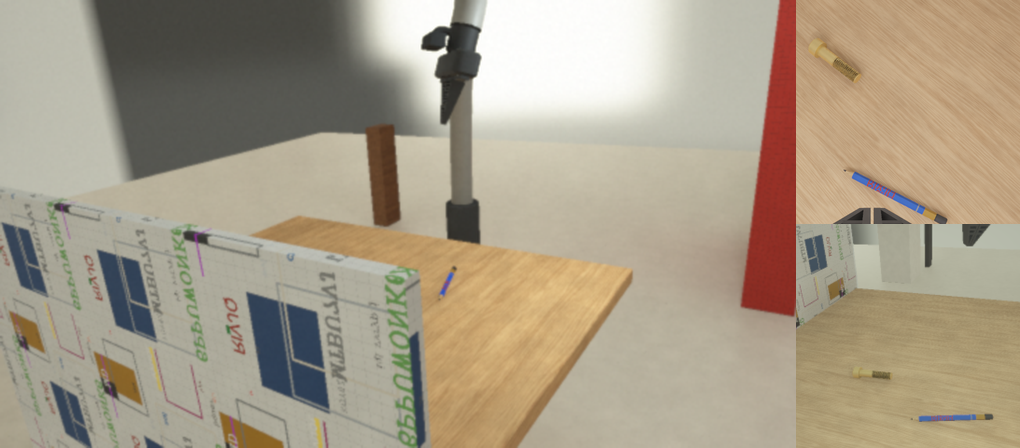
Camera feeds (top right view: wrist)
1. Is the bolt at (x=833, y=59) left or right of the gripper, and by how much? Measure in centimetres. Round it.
5 centimetres to the left or so.
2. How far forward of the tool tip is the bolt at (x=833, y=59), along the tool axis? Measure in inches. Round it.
About 13 inches along the axis.
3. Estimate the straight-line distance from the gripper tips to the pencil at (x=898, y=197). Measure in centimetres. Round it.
It's 29 centimetres.
